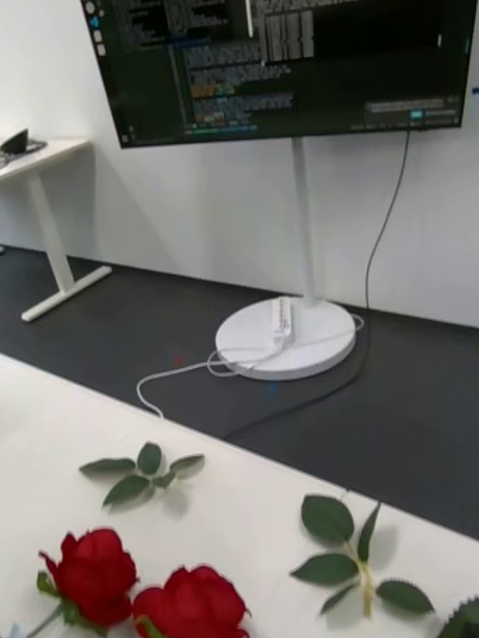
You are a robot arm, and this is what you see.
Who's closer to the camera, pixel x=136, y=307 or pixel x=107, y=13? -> pixel x=107, y=13
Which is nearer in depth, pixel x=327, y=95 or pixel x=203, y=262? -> pixel x=327, y=95
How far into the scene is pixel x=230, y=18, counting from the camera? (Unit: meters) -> ~1.64m
